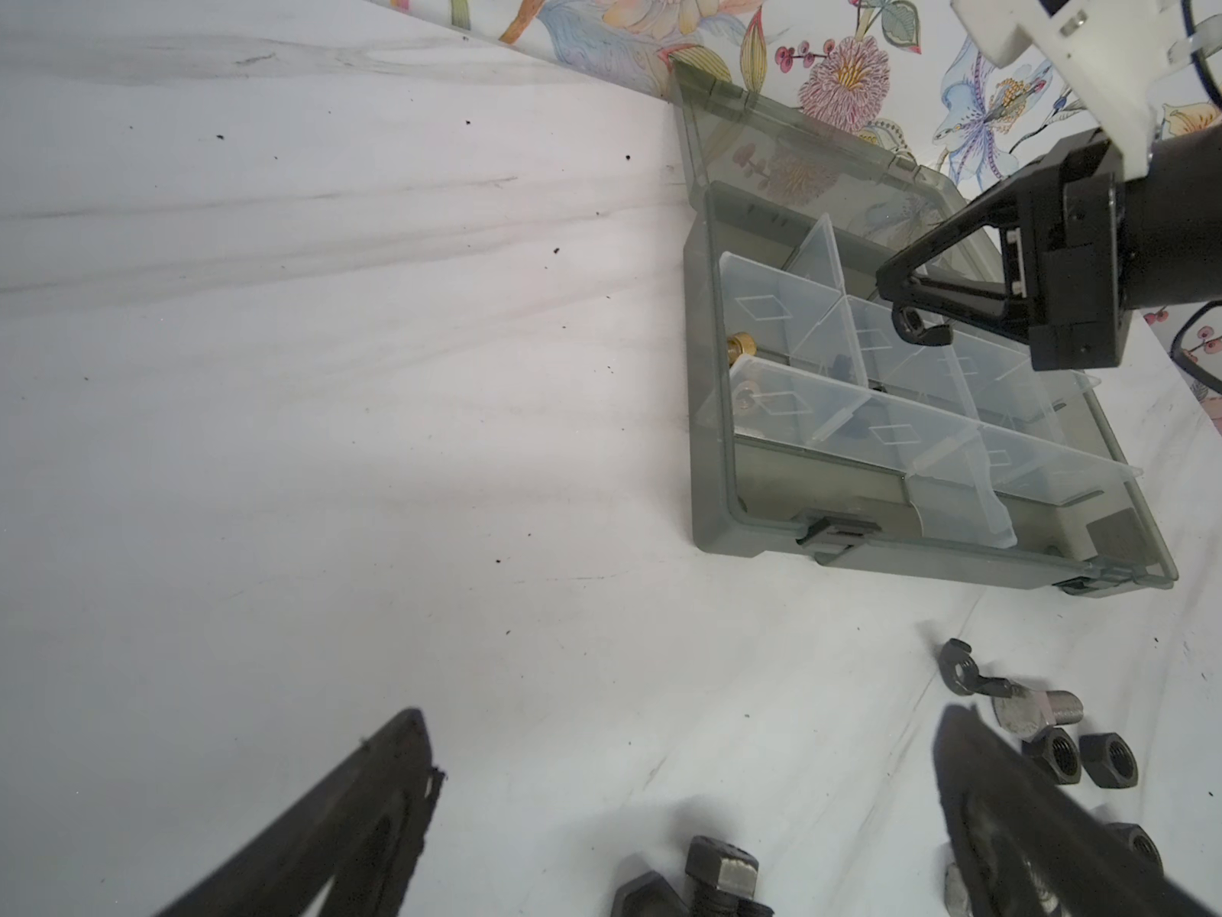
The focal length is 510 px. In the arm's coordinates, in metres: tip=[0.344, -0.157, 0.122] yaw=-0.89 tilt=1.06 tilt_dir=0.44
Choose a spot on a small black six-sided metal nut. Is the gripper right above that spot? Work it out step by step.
Small black six-sided metal nut: pixel (1107, 759)
Going straight down, the gripper lands at: (566, 757)
Offset right in the picture ≈ 0.270 m
Offset up in the picture ≈ -0.001 m
Picture right, in the arm's axes = (cos(yaw), sin(yaw)) = (cos(-0.89), sin(-0.89)) = (0.629, -0.777)
Picture up, in the arm's axes = (-sin(yaw), cos(yaw)) = (0.777, 0.629)
Move = offset right × picture right + offset up × picture up = 0.270 × (0.629, -0.777) + (-0.001) × (0.777, 0.629) = (0.169, -0.210) m
New position = tip + move = (0.344, -0.157) + (0.169, -0.210) = (0.513, -0.367) m
Distance to move = √(0.169² + (-0.210)²) = 0.270 m
Lined up (within 0.02 m)? 0.270 ≥ 0.02, so no
